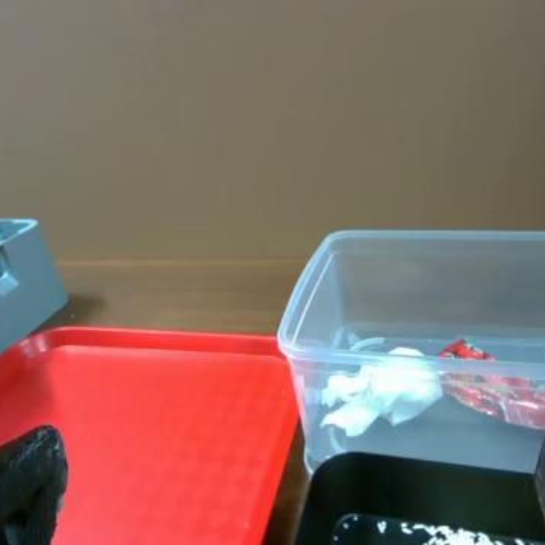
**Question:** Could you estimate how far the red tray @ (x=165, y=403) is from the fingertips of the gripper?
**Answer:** ~32.7 centimetres.

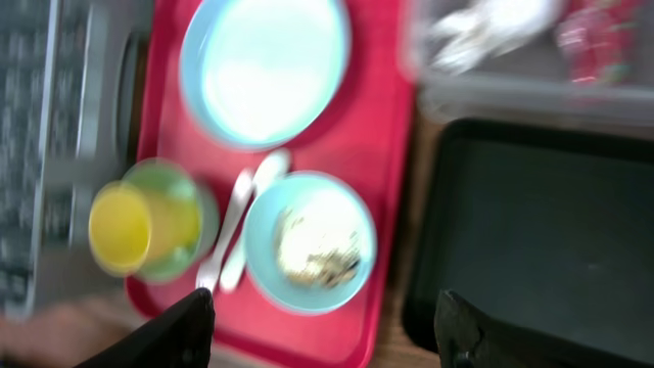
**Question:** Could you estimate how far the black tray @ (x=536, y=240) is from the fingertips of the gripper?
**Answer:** ~24.4 centimetres.

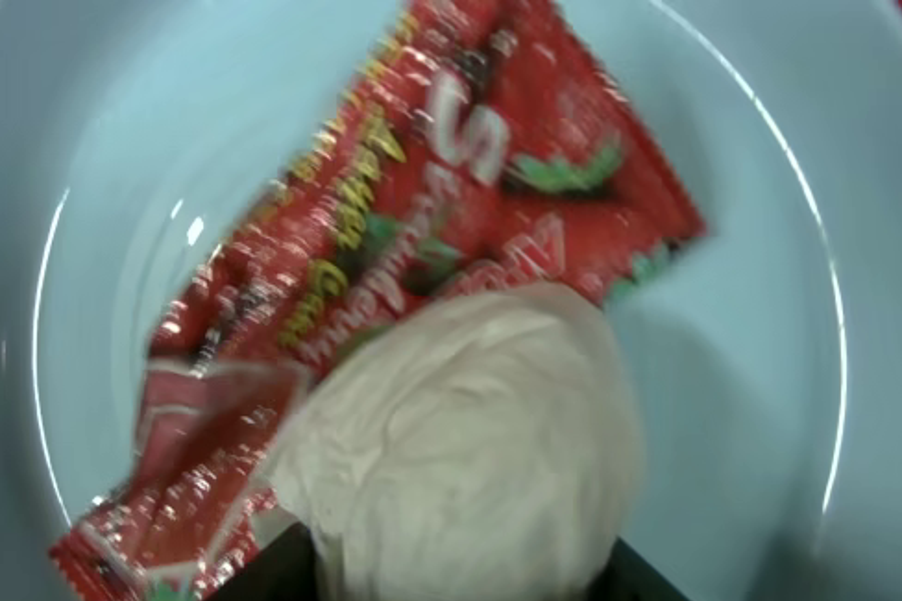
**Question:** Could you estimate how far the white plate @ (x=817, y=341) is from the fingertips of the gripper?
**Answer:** ~6.4 centimetres.

